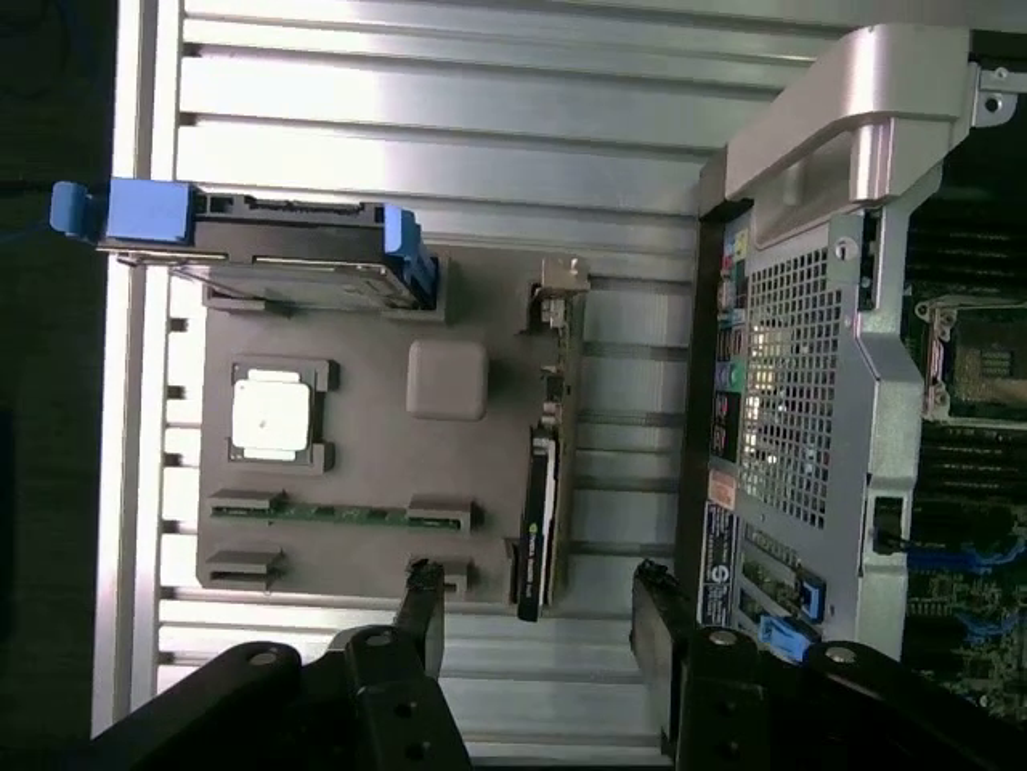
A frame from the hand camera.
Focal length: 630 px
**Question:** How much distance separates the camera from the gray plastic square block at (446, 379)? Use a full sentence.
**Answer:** The gray plastic square block at (446, 379) is at a depth of 22.9 centimetres.

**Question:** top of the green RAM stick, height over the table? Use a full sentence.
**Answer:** The top of the green RAM stick is 3.3 centimetres above the table.

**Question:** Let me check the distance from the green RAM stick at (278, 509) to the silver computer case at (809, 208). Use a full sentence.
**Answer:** The actual distance between the green RAM stick at (278, 509) and the silver computer case at (809, 208) is close to 30.9 centimetres.

